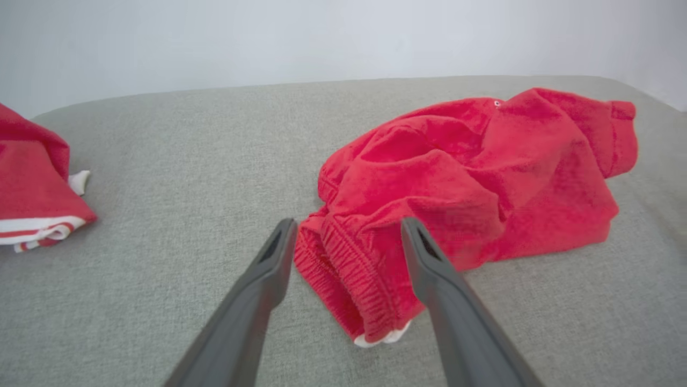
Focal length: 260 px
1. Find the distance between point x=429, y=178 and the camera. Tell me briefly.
Along the camera's viewing axis, point x=429, y=178 is 13.8 cm out.
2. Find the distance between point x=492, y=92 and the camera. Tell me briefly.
Along the camera's viewing axis, point x=492, y=92 is 35.4 cm out.
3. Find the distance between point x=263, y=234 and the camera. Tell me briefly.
Along the camera's viewing axis, point x=263, y=234 is 17.8 cm out.
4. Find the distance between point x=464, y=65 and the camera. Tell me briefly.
Along the camera's viewing axis, point x=464, y=65 is 60.9 cm out.
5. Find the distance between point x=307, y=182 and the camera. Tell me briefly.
Along the camera's viewing axis, point x=307, y=182 is 21.1 cm out.
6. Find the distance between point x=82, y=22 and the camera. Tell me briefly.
Along the camera's viewing axis, point x=82, y=22 is 39.3 cm out.
